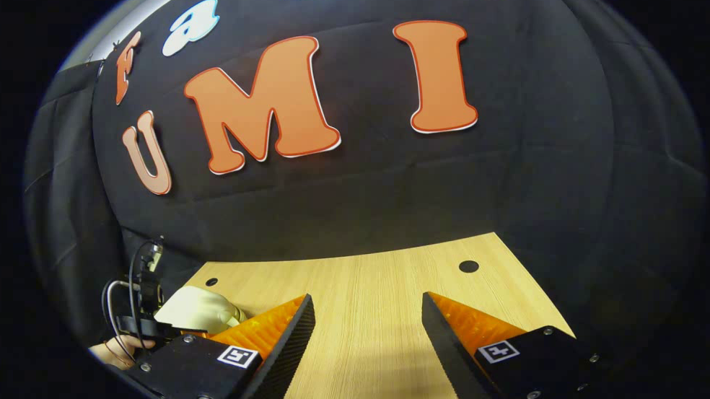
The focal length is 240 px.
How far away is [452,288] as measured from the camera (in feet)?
1.656

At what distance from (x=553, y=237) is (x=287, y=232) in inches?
34.67

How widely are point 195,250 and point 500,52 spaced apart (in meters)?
1.234

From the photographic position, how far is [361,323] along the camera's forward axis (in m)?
0.472

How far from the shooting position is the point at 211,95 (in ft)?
1.459

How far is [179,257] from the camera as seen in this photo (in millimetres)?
742

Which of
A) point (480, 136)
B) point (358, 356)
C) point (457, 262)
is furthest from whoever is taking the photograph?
point (457, 262)

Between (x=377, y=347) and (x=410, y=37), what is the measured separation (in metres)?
0.767

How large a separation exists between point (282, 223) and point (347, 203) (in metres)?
0.208

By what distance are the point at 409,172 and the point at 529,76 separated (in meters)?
0.474

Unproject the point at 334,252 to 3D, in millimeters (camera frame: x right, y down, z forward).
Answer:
(-65, 192, 710)

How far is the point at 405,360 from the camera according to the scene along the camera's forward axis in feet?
1.125

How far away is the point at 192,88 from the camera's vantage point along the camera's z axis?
43.2cm

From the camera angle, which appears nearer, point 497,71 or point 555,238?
point 497,71

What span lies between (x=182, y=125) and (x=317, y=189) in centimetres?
45.8

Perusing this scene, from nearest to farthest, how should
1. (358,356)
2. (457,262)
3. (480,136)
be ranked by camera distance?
1. (358,356)
2. (480,136)
3. (457,262)

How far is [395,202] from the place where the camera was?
0.606 meters

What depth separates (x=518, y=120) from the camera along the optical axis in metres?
0.468

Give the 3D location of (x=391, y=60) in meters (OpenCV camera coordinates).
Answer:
(0.078, -0.345, 0.414)

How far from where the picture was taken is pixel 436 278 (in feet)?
1.829

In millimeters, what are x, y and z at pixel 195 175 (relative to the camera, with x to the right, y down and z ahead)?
(-474, -79, 565)

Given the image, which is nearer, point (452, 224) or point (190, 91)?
point (190, 91)

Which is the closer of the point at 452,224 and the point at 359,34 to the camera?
the point at 359,34
